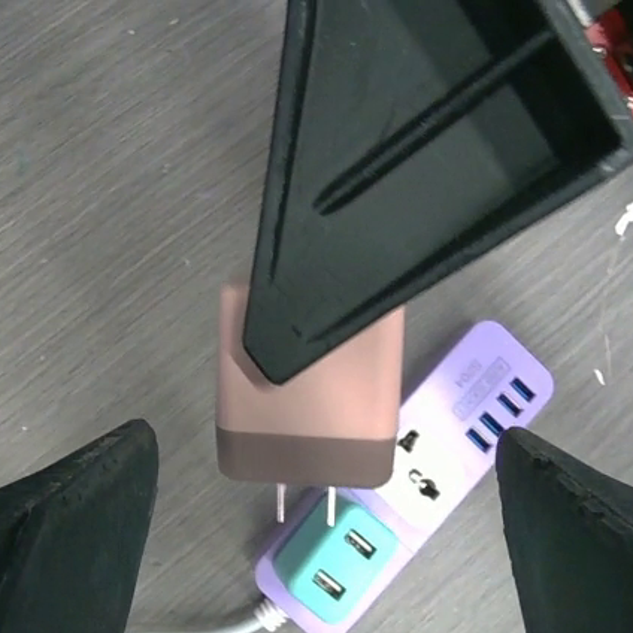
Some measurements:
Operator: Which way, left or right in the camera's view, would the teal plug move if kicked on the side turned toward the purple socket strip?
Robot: Left
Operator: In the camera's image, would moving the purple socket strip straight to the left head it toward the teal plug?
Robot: Yes
